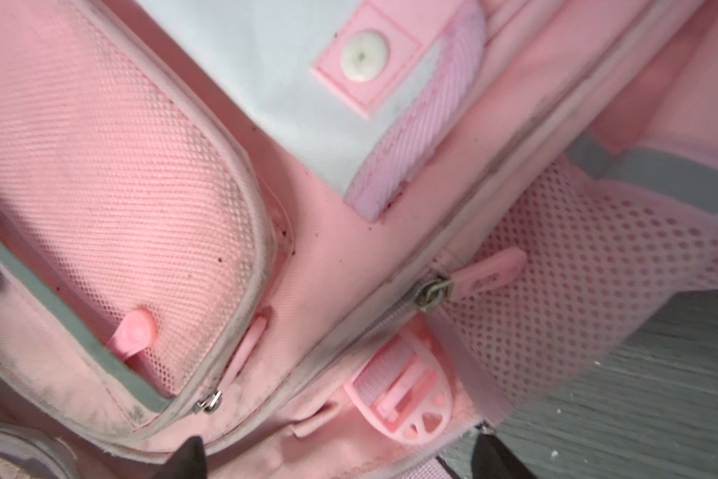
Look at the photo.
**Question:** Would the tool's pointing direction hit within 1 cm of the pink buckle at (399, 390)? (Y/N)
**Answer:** N.

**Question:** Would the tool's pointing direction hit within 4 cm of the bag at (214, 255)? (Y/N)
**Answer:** N.

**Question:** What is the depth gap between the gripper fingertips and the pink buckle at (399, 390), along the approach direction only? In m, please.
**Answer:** Around 0.031 m to go.

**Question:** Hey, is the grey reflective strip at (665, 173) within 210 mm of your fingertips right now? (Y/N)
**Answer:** Y.

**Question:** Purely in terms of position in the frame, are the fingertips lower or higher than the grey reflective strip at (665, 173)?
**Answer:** In the frame, the fingertips appear lower than the grey reflective strip at (665, 173).

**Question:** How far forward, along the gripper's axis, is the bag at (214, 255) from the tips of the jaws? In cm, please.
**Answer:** 4.4 cm in the pointing direction.

